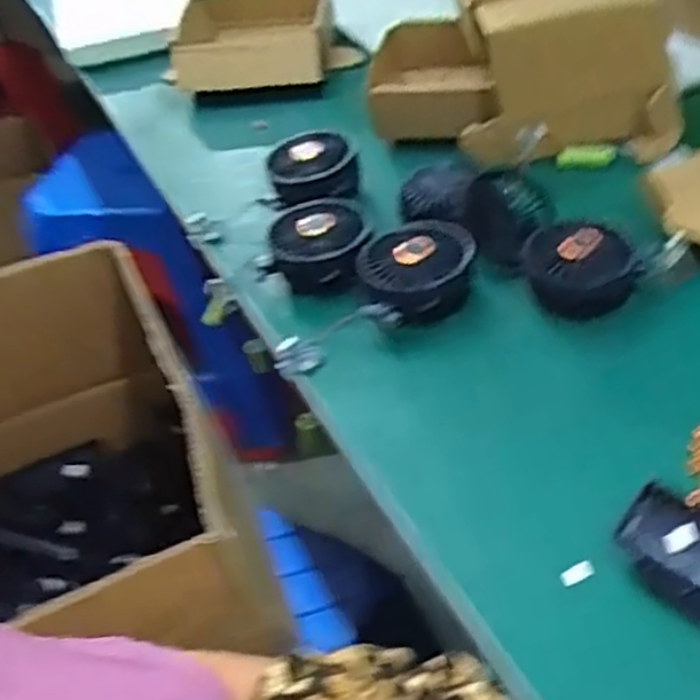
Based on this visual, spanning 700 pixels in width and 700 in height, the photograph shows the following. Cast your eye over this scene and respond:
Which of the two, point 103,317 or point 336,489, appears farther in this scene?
point 336,489

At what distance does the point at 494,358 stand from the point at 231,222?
319 mm

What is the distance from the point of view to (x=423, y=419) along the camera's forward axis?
24.26 inches

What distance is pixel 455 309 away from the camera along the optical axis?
0.651 m

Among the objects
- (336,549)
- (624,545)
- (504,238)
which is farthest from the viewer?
(336,549)

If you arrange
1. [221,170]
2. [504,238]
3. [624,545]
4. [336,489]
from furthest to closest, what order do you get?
[336,489]
[221,170]
[504,238]
[624,545]

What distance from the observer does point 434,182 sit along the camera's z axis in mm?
741

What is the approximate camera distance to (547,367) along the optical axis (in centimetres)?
61.0

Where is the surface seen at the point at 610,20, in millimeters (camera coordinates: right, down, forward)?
(243, -303, 771)

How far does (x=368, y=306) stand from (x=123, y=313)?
216 mm

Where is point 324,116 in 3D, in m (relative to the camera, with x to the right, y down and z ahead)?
(-0.019, -0.244, 0.934)

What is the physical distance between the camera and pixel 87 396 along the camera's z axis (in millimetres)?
767

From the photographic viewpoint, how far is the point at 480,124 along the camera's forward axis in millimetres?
805

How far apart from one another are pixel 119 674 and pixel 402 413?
1.099 feet

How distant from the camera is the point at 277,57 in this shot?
41.81 inches

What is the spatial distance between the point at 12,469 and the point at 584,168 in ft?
1.963

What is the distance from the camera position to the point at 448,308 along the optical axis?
2.131ft

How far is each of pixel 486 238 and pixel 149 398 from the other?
0.330 meters

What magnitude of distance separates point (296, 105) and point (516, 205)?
1.205 feet

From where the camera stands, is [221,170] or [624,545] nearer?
[624,545]

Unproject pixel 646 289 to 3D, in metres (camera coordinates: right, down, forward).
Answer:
(0.232, -0.049, 0.623)

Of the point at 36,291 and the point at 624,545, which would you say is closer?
the point at 624,545

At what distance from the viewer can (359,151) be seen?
81.5cm
